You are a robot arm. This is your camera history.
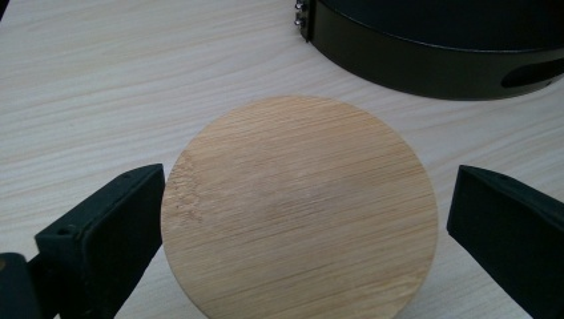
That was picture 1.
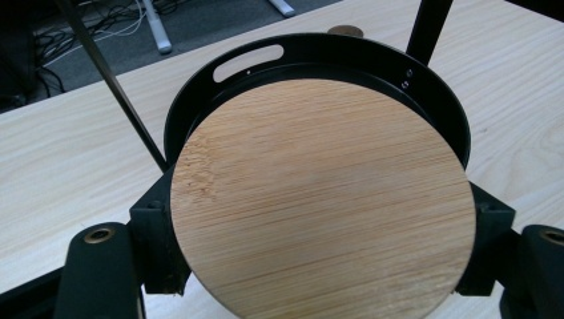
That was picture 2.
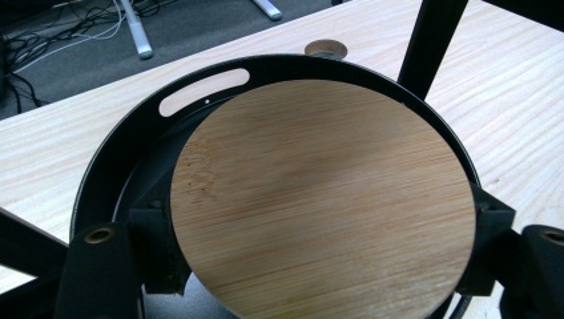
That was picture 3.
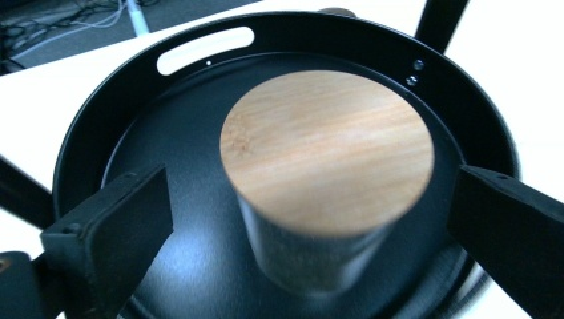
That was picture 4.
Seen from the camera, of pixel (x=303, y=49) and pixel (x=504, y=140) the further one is pixel (x=303, y=49).
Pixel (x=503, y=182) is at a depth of 76 millimeters.
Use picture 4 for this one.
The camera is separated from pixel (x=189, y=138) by 214 millimeters.
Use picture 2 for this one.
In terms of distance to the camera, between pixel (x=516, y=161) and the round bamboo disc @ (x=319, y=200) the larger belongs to pixel (x=516, y=161).
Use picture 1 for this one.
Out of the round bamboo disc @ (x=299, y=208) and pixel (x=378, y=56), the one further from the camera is pixel (x=378, y=56).
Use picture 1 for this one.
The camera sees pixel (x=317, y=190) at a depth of 76 millimeters.
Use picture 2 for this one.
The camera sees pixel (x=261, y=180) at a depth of 72 millimeters.
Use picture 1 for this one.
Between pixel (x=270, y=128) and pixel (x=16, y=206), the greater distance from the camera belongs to pixel (x=16, y=206).
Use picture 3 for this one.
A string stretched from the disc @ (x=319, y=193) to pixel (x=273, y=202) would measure 12 millimeters.
